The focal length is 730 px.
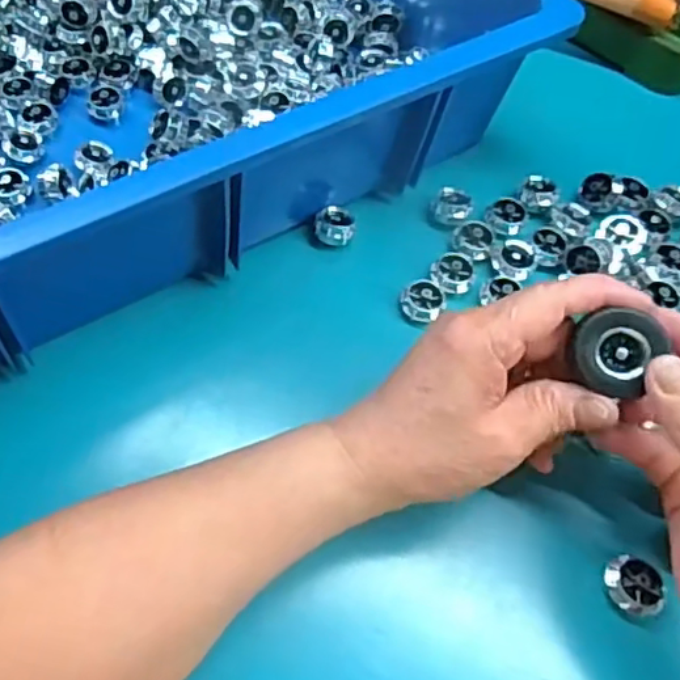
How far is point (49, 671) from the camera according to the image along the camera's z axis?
11.10 inches

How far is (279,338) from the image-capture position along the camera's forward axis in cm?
45.8

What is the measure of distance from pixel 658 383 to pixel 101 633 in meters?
0.240

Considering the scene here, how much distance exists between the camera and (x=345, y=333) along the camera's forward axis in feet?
1.535

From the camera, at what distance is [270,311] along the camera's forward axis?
447 mm

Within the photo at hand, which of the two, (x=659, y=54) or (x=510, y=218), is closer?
(x=510, y=218)

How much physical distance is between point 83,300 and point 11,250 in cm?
8.1

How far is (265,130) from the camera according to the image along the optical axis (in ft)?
1.123

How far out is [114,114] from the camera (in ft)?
1.489

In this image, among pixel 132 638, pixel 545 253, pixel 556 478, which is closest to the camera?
pixel 132 638

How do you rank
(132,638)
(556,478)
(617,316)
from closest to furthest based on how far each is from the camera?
(132,638)
(617,316)
(556,478)

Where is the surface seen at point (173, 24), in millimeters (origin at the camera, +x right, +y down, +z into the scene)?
(-113, -215, 468)

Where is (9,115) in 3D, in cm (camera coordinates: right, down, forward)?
(-21.0, -14.2, 43.1)

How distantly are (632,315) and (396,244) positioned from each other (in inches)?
6.73

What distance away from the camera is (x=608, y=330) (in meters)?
0.325

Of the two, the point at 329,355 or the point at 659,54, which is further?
the point at 659,54

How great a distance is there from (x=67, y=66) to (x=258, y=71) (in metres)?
0.135

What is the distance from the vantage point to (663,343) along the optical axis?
1.056 ft

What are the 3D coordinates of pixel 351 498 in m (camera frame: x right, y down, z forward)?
(0.003, 0.064, 0.315)

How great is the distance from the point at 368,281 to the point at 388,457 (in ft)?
0.564

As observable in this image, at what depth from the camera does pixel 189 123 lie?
42.4cm

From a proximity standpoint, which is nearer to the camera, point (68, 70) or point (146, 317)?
point (146, 317)

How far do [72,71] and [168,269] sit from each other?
6.83 inches
